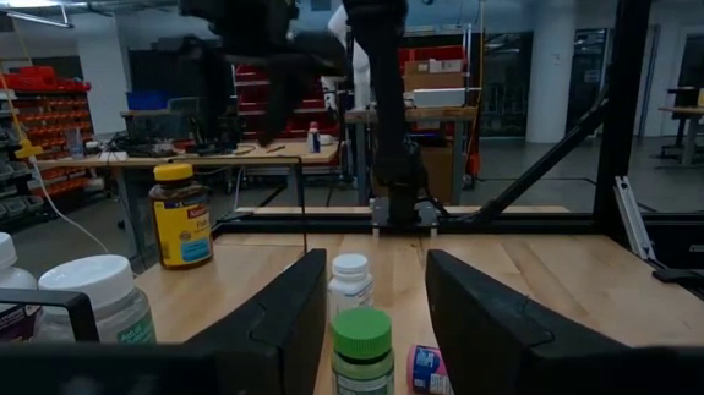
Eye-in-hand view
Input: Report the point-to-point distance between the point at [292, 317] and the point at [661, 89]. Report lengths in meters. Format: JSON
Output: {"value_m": 6.51}
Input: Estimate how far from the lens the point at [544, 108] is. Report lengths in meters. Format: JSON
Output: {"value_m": 5.14}
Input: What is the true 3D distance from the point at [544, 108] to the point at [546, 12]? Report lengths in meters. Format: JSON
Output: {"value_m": 1.17}
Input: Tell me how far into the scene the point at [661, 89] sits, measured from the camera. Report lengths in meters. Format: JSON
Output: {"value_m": 5.06}
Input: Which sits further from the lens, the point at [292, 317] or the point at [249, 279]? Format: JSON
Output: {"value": "point at [249, 279]"}
